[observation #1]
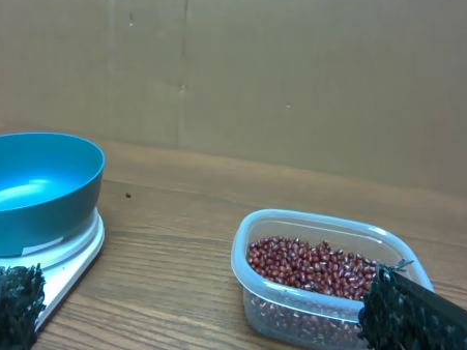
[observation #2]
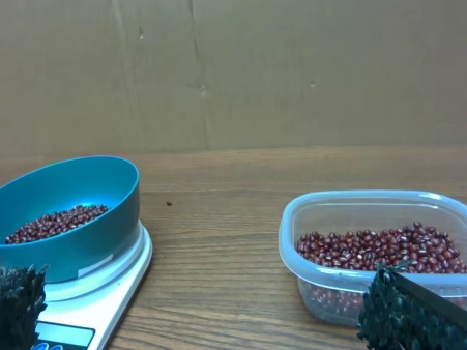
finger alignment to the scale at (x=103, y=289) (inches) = 4 left, then 7 down
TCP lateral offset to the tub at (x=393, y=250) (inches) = 7 right
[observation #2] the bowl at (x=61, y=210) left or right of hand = left
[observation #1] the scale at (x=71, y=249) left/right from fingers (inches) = 5 left
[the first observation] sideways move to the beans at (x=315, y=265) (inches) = 4 right
